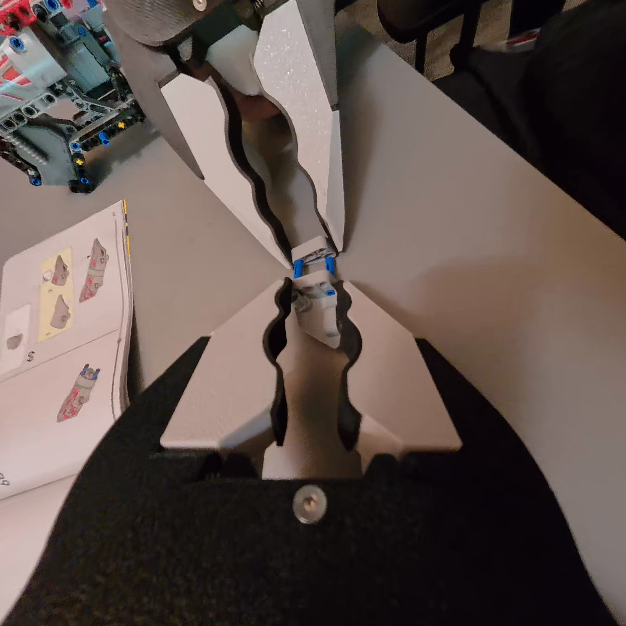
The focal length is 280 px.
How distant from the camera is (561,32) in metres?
0.17

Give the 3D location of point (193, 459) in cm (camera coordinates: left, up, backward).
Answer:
(2.6, -3.2, -6.0)

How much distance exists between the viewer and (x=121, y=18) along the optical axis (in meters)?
0.11

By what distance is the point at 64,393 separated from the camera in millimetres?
174

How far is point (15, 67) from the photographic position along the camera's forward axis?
0.17 meters

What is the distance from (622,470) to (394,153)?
184 millimetres

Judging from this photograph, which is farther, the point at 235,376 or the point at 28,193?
the point at 28,193

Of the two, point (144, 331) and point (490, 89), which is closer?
point (144, 331)

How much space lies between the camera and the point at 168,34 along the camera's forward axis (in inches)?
4.49

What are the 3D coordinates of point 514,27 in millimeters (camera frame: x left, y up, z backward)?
(-222, 316, -310)

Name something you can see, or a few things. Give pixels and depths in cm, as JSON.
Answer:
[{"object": "grey table", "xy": [466, 231], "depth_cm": 14.8}, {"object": "bigger lego model", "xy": [51, 105], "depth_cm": 18.7}]

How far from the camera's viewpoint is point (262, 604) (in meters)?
0.04

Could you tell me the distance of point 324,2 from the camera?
0.11 m

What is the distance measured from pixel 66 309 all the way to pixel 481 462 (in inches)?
10.65

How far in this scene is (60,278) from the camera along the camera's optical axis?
221 mm

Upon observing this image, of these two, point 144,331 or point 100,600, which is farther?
point 144,331

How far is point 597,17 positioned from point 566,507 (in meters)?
0.25
